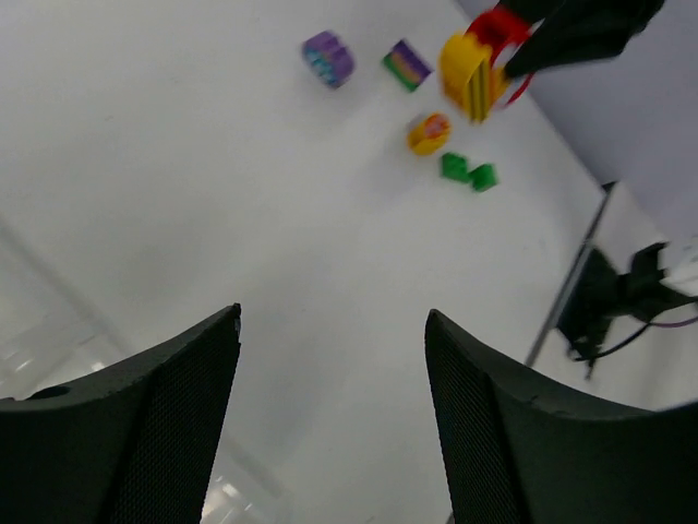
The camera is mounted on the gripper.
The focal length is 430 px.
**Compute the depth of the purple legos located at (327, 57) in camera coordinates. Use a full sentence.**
The purple legos located at (327, 57) lies at roughly 20.4 in from the camera.

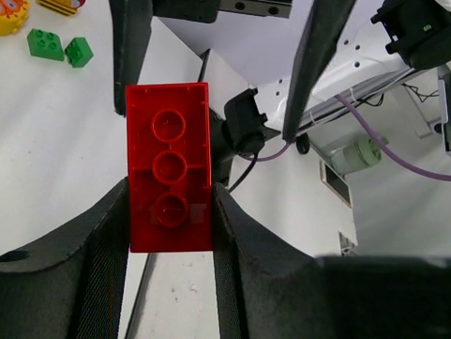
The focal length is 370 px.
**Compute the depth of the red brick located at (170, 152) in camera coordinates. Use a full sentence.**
The red brick located at (170, 152) lies at roughly 5.4 in from the camera.

